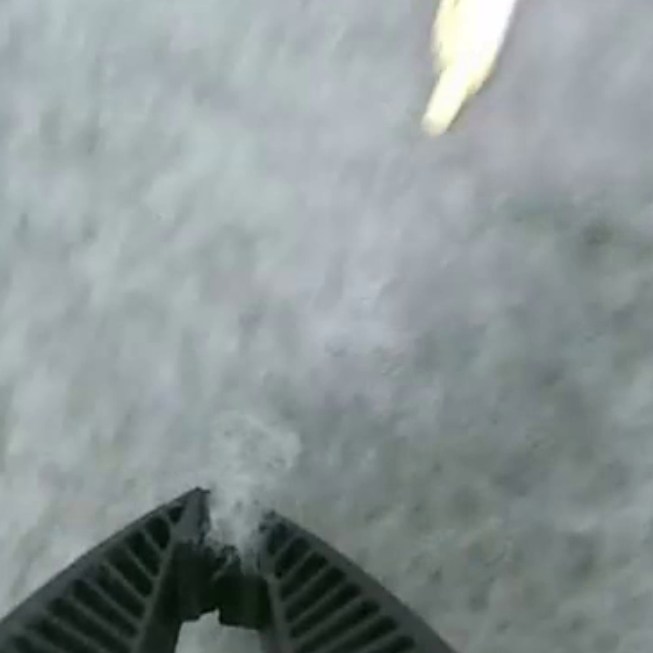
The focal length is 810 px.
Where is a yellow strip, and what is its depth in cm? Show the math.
Position in the image: (472, 36)
Endpoints: (434, 24), (499, 50)
Span in pixels = sqrt((499 - 434)^2 + (50 - 24)^2) = 70 px
Real span ≈ 1.4 cm
Distance from the camera = focal length * real span / span in pixels = 810 * 1.4 / 70 = 16.2 cm
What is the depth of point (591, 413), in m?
0.15
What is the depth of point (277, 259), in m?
0.15
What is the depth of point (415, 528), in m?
0.14
